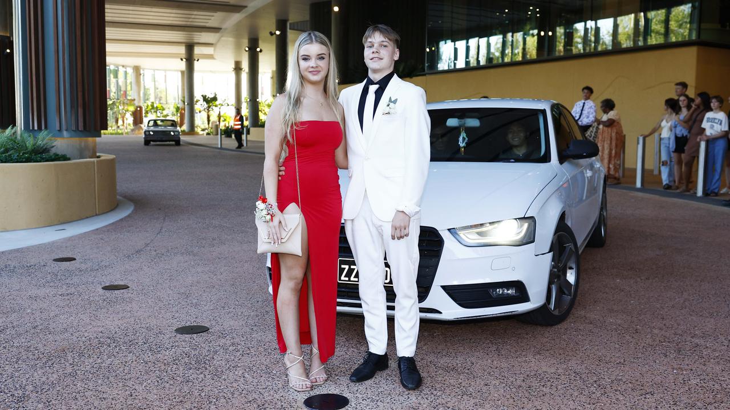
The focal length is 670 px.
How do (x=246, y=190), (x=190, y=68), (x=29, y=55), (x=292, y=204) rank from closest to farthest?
1. (x=292, y=204)
2. (x=29, y=55)
3. (x=246, y=190)
4. (x=190, y=68)

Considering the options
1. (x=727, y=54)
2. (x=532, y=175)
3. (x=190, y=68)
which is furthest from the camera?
(x=190, y=68)

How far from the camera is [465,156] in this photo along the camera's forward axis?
5230 millimetres

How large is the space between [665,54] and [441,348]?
1677cm

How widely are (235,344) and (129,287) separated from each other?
181 cm

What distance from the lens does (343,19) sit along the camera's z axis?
32.3 metres

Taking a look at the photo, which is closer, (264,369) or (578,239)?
(264,369)

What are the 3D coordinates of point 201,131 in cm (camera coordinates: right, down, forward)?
(-1570, -702, 6406)

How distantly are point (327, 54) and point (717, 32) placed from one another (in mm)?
17460

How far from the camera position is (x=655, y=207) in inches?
411

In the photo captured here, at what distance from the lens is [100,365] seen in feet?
12.2

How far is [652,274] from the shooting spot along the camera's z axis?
595cm

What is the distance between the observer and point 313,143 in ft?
10.6

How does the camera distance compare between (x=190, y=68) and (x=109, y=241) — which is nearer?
(x=109, y=241)

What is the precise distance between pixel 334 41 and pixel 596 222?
89.7ft

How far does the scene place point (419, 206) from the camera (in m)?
3.26

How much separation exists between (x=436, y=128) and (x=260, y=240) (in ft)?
8.99

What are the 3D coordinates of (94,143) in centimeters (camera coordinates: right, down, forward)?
(-403, -92, 996)

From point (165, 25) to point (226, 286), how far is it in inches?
1640

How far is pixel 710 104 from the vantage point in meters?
12.2

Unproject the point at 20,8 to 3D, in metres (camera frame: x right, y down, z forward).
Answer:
(-4.80, -2.75, 9.32)

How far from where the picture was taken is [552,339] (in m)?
4.19

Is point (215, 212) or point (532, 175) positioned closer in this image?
point (532, 175)
